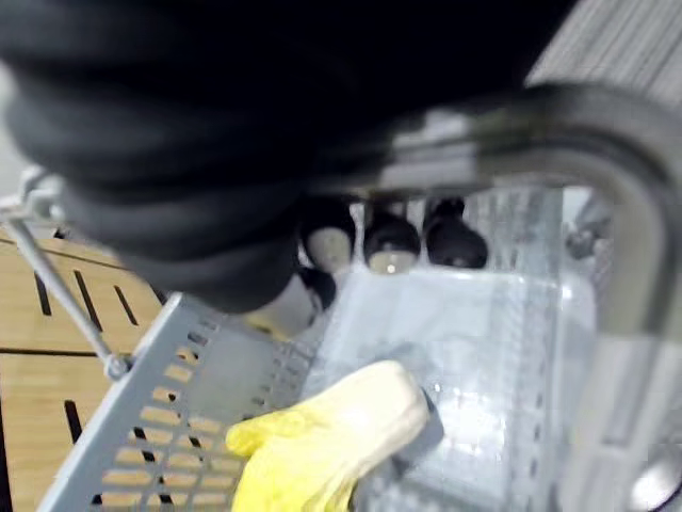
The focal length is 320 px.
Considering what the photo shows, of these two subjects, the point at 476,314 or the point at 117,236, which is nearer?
the point at 117,236

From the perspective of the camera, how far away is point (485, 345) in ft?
0.947

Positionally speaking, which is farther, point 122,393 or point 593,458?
point 122,393

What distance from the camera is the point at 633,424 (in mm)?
70

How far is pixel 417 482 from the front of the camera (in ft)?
0.861

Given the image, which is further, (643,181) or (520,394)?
(520,394)

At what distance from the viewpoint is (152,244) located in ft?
0.197

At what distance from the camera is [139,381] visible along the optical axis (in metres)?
0.203

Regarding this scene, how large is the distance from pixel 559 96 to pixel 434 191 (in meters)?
0.026

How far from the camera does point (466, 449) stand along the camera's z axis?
261 mm

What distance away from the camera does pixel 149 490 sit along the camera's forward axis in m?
0.201

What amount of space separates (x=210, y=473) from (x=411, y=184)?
0.267m

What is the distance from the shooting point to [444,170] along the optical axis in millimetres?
59

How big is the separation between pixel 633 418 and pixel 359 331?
11.10 inches

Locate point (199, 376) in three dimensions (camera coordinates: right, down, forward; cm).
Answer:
(-9.8, 7.9, 23.7)

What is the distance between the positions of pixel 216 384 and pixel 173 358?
0.045 metres

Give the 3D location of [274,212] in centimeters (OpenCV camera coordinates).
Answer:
(-1.2, -1.1, 6.6)

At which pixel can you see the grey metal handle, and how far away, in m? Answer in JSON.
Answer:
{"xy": [607, 172], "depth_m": 0.049}
